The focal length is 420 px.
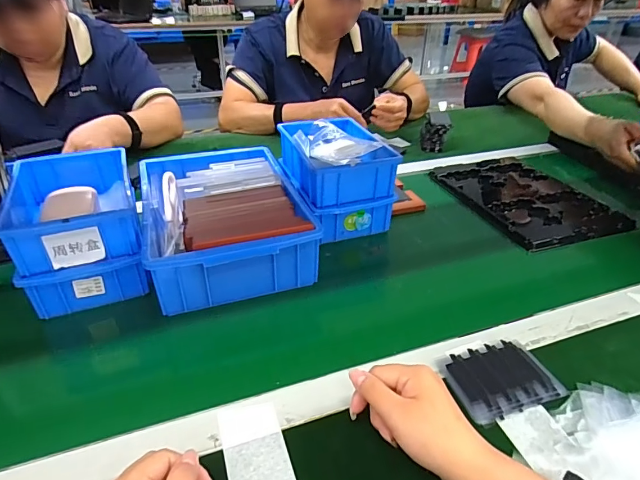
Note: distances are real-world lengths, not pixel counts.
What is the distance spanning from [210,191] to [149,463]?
1.217ft

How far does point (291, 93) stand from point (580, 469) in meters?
0.99

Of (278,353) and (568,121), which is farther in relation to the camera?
(568,121)

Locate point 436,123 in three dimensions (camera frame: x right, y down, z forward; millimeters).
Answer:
(253, -253, 917)

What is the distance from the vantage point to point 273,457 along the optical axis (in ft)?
1.16

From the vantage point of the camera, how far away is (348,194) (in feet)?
1.95

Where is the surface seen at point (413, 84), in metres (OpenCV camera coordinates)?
(0.243, -0.407, 1.106)

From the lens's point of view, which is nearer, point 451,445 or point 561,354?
point 451,445

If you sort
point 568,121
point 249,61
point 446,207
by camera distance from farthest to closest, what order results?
point 249,61 > point 568,121 > point 446,207

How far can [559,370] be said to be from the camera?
0.43 metres

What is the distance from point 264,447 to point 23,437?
0.71 metres

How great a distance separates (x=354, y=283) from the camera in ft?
2.10

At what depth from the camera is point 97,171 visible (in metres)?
0.60

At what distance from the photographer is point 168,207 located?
60.8 centimetres

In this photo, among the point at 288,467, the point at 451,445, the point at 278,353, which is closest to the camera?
the point at 451,445

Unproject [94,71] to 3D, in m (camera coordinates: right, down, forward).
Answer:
(-0.506, -0.379, 0.949)

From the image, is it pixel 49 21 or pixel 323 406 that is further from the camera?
pixel 49 21

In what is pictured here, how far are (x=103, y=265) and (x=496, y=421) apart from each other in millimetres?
441

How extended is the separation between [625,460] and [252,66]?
1001 mm

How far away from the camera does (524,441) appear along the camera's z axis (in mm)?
366

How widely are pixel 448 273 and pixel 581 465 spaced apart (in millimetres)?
343

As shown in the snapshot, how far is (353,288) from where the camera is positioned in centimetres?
63.9

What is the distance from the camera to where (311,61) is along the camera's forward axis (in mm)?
1098
